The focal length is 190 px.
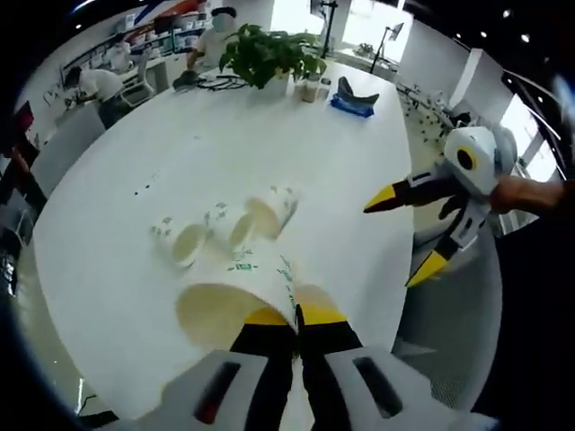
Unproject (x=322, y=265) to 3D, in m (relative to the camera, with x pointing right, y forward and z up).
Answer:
(0.050, 0.311, -0.085)

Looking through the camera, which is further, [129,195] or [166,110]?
[166,110]

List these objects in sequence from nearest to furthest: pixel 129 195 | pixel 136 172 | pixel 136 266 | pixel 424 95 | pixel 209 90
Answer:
1. pixel 136 266
2. pixel 129 195
3. pixel 136 172
4. pixel 209 90
5. pixel 424 95

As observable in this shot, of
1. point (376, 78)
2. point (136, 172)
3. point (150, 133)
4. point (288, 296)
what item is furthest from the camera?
point (376, 78)

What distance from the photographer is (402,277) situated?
31.1 cm

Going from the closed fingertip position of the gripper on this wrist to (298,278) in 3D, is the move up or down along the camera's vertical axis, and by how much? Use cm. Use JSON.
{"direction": "down", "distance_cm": 5.2}

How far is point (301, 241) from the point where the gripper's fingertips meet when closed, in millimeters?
207

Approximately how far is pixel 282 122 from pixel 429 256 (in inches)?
20.79

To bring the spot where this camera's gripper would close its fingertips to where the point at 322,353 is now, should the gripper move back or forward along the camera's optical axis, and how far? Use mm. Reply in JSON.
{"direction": "back", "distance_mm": 64}

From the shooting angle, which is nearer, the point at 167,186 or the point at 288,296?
the point at 288,296

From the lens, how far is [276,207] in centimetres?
28.7

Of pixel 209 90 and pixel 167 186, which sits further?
pixel 209 90

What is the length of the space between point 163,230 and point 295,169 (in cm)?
30.2

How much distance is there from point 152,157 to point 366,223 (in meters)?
0.570

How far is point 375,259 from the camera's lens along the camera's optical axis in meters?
0.326

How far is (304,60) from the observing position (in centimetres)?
50.4

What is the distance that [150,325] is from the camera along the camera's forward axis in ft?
0.681

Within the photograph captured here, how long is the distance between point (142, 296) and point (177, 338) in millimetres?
98

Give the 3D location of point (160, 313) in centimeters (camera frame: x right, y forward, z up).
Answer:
(-21.7, 22.4, -16.3)

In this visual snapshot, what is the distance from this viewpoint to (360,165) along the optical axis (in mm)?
465

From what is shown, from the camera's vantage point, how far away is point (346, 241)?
34.1cm

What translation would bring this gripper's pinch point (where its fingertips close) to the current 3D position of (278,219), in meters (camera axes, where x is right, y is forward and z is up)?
(-0.018, 0.167, 0.043)

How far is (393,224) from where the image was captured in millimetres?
375

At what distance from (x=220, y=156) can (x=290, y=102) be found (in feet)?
1.257

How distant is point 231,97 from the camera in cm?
62.3

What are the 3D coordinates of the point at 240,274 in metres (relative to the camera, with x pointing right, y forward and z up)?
(-0.026, 0.090, -0.030)

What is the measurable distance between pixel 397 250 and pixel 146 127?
853 mm
